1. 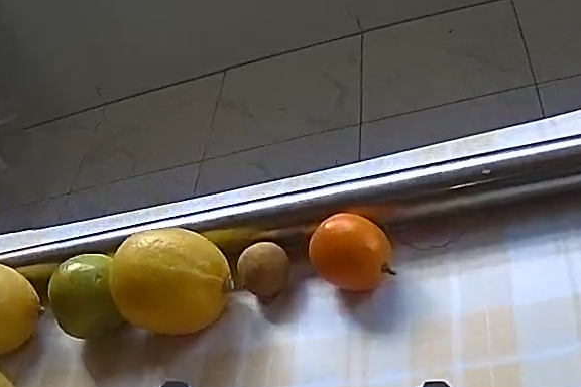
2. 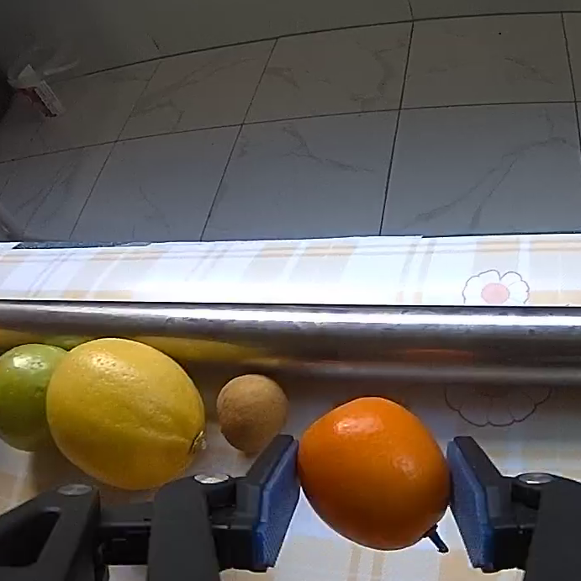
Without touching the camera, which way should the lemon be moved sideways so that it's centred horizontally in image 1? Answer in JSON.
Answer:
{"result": "right"}
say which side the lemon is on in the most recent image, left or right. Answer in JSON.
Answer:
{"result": "left"}
